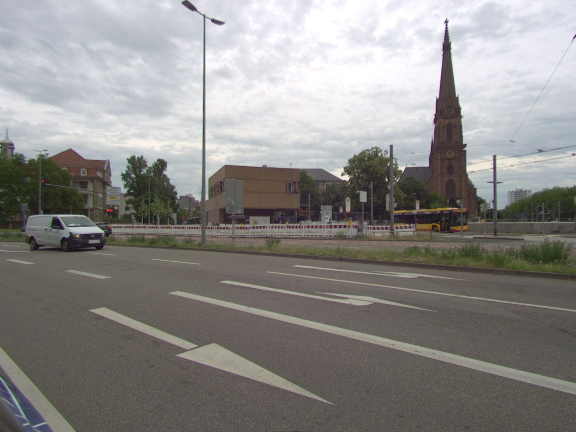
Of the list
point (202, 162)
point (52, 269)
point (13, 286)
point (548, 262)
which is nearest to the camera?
point (13, 286)

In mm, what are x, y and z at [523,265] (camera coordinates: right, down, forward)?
(5735, 1164, 8635)

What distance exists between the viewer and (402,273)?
9.12m

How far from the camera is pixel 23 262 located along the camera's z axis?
46.3ft

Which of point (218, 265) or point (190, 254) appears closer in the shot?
point (218, 265)

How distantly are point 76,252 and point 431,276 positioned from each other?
1720 cm

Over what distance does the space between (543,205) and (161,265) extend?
40457 mm

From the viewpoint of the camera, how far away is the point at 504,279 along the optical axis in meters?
7.90

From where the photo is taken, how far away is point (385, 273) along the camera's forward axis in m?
9.12

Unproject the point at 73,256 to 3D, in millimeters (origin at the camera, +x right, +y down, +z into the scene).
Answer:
(-9719, 1757, 16492)

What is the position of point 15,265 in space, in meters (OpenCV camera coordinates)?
(-10.00, 1.76, 13.41)

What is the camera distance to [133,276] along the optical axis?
32.2ft

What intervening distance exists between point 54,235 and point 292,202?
90.2 ft

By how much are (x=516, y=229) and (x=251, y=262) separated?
4264cm

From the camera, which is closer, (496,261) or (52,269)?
(496,261)

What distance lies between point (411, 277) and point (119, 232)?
42.9m

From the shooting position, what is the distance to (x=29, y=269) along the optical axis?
12.0 m

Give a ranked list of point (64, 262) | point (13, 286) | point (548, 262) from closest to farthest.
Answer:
point (13, 286) → point (548, 262) → point (64, 262)

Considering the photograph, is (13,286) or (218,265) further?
(218,265)

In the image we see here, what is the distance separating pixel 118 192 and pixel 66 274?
1632 inches

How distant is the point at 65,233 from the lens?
18457mm

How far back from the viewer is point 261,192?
41671mm

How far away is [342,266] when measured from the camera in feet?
34.9
